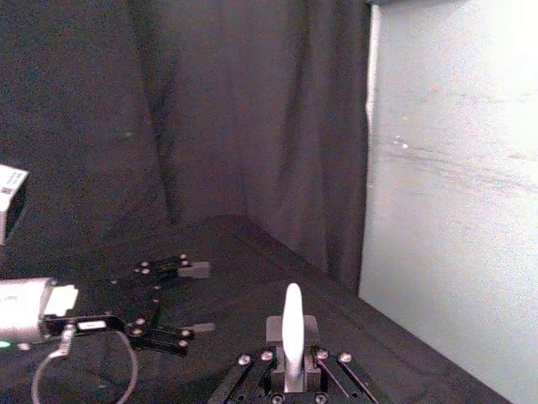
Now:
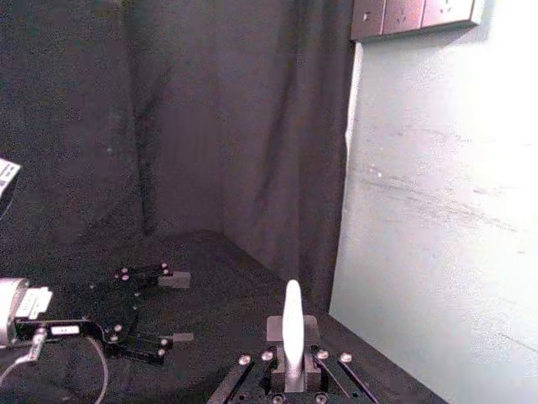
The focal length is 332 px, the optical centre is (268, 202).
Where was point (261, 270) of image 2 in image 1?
[285, 253]
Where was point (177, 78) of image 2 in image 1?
[188, 64]
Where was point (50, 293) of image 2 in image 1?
[76, 290]
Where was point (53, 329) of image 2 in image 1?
[80, 325]
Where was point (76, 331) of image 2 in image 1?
[103, 325]
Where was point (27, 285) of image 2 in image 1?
[53, 284]
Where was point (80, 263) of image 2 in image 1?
[111, 256]
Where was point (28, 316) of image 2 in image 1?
[56, 313]
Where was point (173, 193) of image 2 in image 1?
[194, 181]
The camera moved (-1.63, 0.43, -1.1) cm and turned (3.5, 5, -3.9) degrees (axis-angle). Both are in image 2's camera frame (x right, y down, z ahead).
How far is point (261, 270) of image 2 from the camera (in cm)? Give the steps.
In image 1: (285, 253)
Lens distortion: small
Corrected for the turn = (285, 253) rotated by (-3.5, -5, 3.9) degrees = (252, 274)
Disparity in x = 252 - 261 = -9 px, too small to triangulate
Depth ≈ 66.1 cm
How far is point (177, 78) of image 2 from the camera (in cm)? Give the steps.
In image 1: (188, 64)
Lens distortion: small
Corrected for the turn = (188, 64) rotated by (-3.5, -5, 3.9) degrees = (168, 78)
Disparity in x = 168 - 177 = -9 px, too small to triangulate
Depth ≈ 69.6 cm
